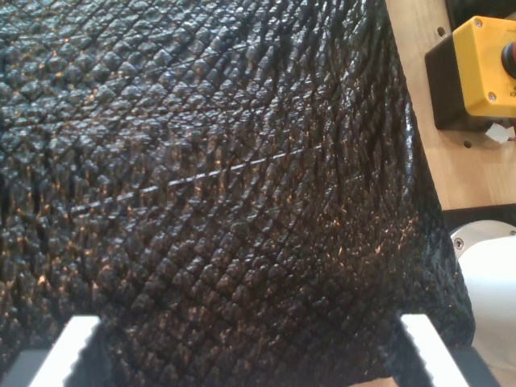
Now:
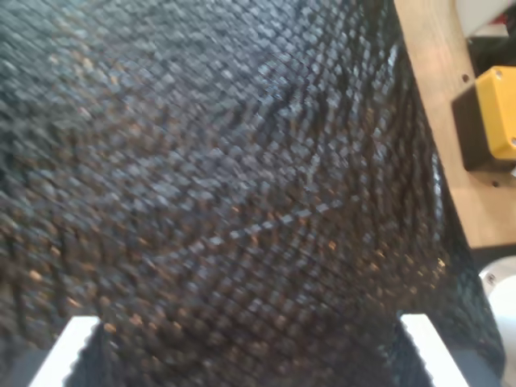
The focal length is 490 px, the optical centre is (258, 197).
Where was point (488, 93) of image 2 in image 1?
[466, 43]
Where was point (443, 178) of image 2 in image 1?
[415, 130]
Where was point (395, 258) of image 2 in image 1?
[359, 214]
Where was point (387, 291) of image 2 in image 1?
[348, 250]
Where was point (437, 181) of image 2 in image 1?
[409, 132]
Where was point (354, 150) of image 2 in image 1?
[319, 94]
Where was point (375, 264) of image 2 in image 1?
[336, 220]
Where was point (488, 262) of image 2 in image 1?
[457, 226]
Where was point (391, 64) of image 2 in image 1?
[364, 3]
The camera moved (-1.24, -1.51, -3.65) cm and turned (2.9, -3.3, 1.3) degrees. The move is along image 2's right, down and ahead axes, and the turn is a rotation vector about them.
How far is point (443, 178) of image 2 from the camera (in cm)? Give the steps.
Match in image 1: (415, 130)
Lens distortion: small
Without the rotation = (415, 130) rotated by (-2.9, 3.3, -1.3) degrees = (444, 150)
Parallax in y = 150 − 178 = -28 px
Pixels from centre = 150 − 197 = -47 px
Depth = (focal length × move down − pixels from centre × move ahead) / parallax = (490 × (-1.51) − (-47) × (-3.65)) / (-28) = (-739.9 − 171.55) / (-28) = -911.45 / (-28) = 32.6 cm
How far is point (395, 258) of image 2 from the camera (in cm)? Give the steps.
Match in image 1: (359, 214)
Lens distortion: small
Without the rotation = (359, 214) rotated by (-2.9, 3.3, -1.3) degrees = (390, 237)
Parallax in y = 237 − 258 = -21 px
Pixels from centre = 237 − 197 = 40 px
Depth = (focal length × move down − pixels from centre × move ahead) / parallax = (490 × (-1.51) − 40 × (-3.65)) / (-21) = (-739.9 − (-146)) / (-21) = -593.9 / (-21) = 28.3 cm
